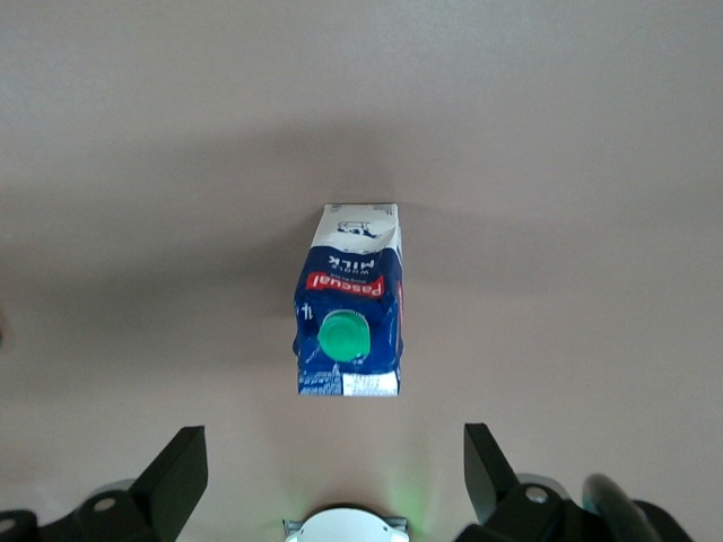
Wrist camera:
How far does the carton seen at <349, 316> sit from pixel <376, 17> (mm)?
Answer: approximately 274 millimetres
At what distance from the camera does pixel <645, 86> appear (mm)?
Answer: approximately 400 millimetres
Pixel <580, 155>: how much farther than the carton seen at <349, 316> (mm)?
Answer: approximately 144 millimetres
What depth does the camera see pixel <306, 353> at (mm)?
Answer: approximately 297 millimetres
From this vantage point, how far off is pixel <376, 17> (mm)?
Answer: approximately 383 millimetres
